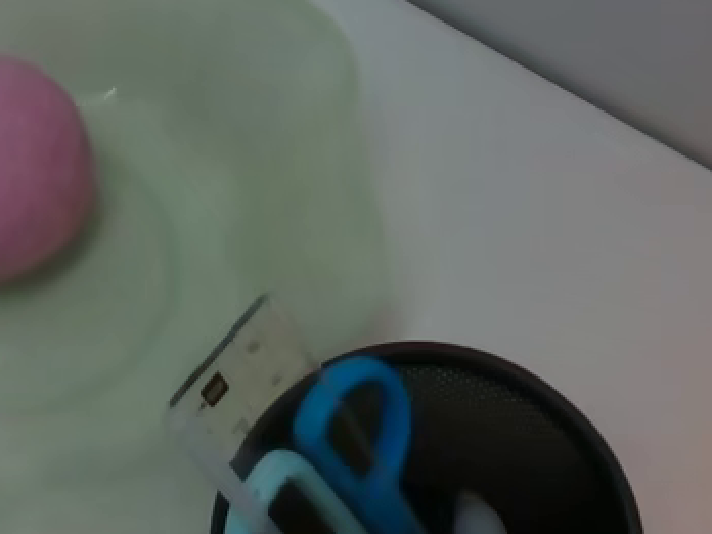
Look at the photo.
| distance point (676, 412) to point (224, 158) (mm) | 153 |
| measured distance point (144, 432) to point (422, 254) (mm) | 100 |
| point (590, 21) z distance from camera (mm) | 380 |
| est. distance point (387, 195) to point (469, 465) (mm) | 134 |
